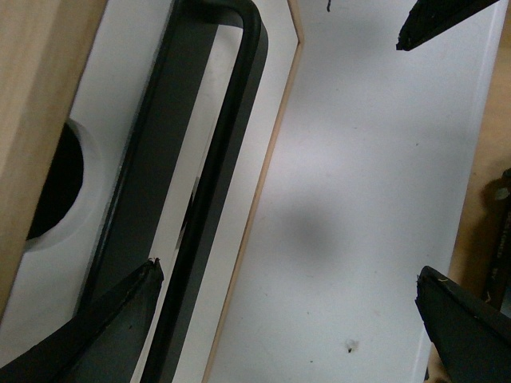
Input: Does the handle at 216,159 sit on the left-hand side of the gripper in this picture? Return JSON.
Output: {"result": true}
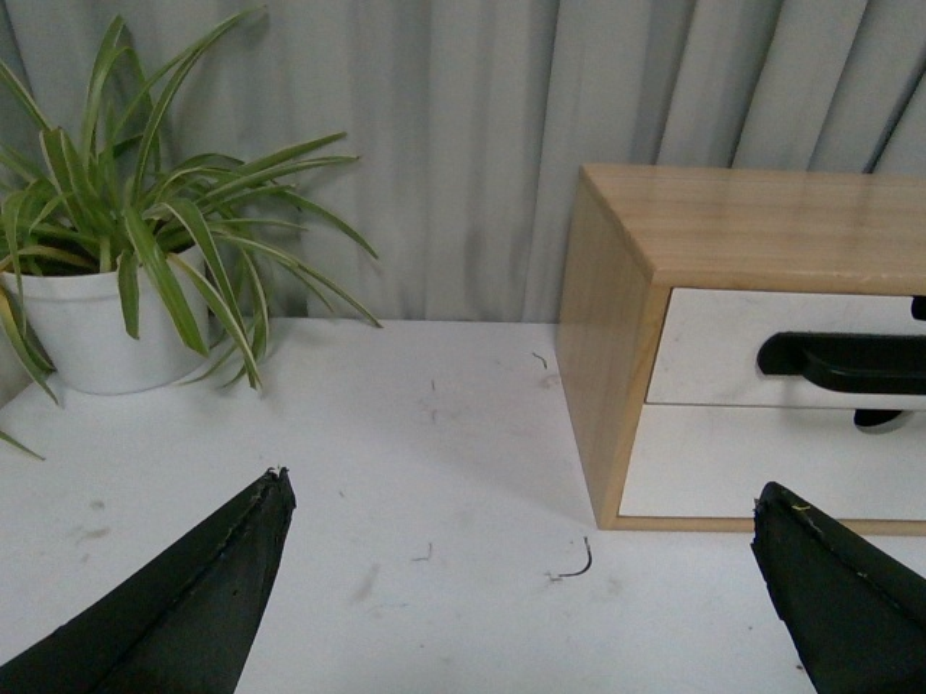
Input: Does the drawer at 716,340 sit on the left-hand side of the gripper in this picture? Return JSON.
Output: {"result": false}
